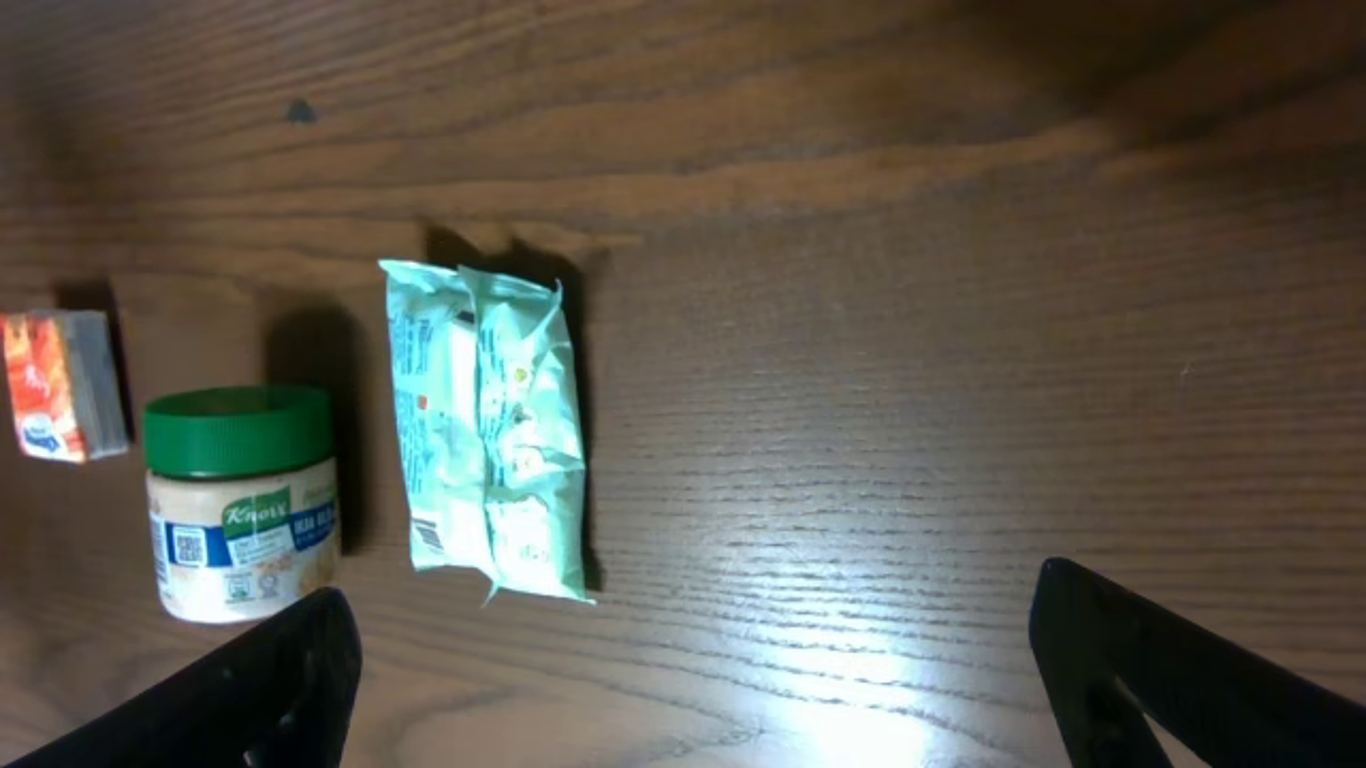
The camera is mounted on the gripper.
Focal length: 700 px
Input: In the real world, how wide is the green glove pack?
Output: Approx. 68 mm.
Input: The green glove pack — how long is it?
Output: Approx. 120 mm.
